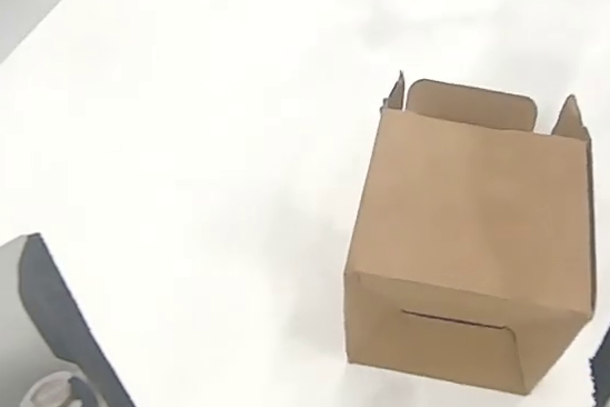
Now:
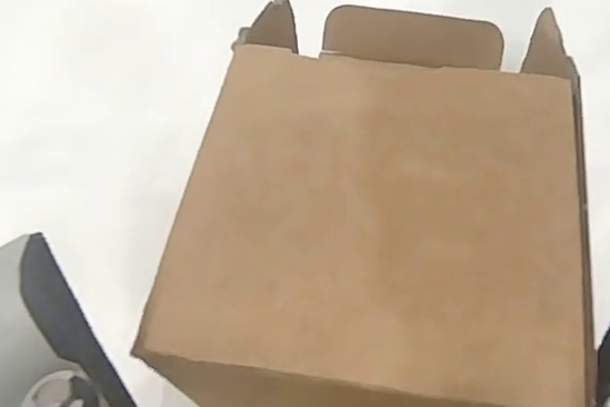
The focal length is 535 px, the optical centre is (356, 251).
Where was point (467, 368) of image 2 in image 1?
[528, 297]
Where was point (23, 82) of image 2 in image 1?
[174, 120]
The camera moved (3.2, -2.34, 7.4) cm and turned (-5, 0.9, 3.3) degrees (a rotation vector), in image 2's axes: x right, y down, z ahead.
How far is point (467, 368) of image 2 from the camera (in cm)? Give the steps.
Same point in image 1: (528, 297)
Lens distortion: small
Corrected for the turn = (528, 297) rotated by (5, -0.9, -3.3) degrees = (519, 240)
Shift in y = 240 − 368 = -128 px
Pixels from centre = 240 − 251 = -11 px
Depth = (focal length × move down − pixels from centre × move ahead) ÷ shift = (535 × (-2.34) − (-11) × 7.4) ÷ (-128) = (-1251.9 − (-81.4)) ÷ (-128) = -1170.5 ÷ (-128) = 9.1 cm
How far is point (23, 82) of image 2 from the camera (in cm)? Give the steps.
Same point in image 1: (174, 120)
Lens distortion: too large to triangulate
Estimated depth ≈ 24.0 cm
